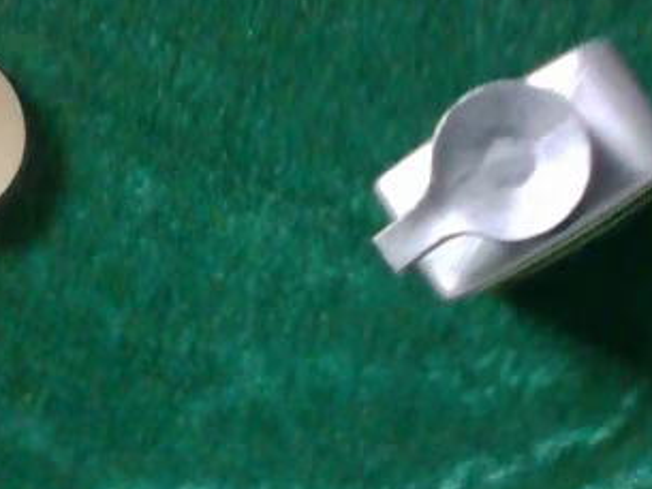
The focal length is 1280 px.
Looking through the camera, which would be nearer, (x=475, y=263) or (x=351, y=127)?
(x=475, y=263)

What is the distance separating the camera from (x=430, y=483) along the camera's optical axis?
38.4cm

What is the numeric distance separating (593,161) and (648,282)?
4.20 inches

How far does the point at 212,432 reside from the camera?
0.400 m

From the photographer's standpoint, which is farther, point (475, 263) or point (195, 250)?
point (195, 250)

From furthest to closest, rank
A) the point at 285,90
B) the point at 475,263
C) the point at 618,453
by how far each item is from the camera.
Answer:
the point at 285,90 > the point at 618,453 > the point at 475,263

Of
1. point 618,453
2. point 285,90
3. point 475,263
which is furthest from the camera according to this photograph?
point 285,90

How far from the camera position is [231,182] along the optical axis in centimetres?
40.0

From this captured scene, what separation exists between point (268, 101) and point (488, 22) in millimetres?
71

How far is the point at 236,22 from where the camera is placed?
1.312 ft

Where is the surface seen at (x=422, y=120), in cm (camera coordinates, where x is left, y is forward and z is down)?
(-2.9, 38.7, -3.7)

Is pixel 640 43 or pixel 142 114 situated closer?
pixel 640 43

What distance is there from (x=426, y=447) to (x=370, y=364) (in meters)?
0.030

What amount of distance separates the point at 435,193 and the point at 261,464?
0.172 metres

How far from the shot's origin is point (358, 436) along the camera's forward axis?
38.9 centimetres

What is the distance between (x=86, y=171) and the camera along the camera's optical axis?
0.410 m

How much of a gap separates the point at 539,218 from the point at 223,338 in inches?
6.86

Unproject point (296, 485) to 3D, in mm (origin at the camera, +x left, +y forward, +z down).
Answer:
(9, 394, 74)

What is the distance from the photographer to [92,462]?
16.11 inches

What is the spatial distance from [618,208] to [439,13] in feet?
0.407

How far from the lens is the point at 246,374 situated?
398 mm

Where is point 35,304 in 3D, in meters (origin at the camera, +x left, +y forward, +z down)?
(0.093, 0.414, 0.019)

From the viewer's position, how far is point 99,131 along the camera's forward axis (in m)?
0.409
